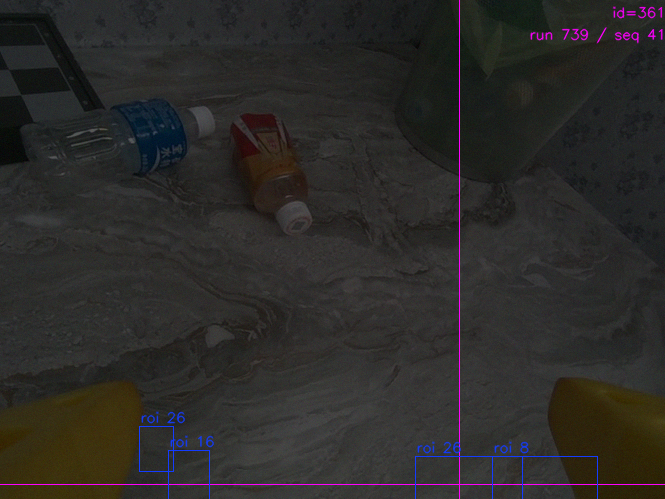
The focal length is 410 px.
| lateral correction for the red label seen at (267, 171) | left |
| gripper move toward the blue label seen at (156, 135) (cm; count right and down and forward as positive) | (-16.7, -0.8, 30.0) |
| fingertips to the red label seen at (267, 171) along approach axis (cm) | 30.0 |
